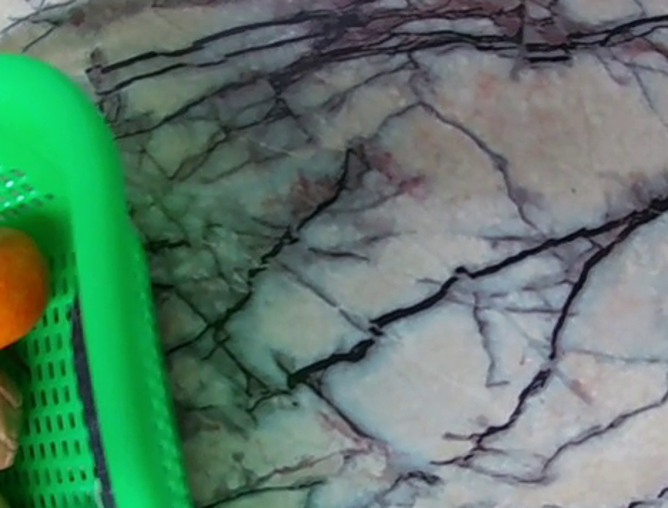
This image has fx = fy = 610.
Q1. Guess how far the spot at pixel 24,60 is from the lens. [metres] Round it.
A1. The spot at pixel 24,60 sits 0.16m from the camera.

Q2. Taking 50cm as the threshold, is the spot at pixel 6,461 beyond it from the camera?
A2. No

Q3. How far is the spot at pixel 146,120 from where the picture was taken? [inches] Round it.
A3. The spot at pixel 146,120 lies at roughly 10in from the camera.

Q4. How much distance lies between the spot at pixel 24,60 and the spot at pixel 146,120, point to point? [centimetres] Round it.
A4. The distance from the spot at pixel 24,60 to the spot at pixel 146,120 is 9cm.

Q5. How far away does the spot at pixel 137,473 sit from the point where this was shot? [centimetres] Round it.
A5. The spot at pixel 137,473 has a depth from the camera of 14cm.

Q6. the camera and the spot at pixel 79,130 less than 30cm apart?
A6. Yes

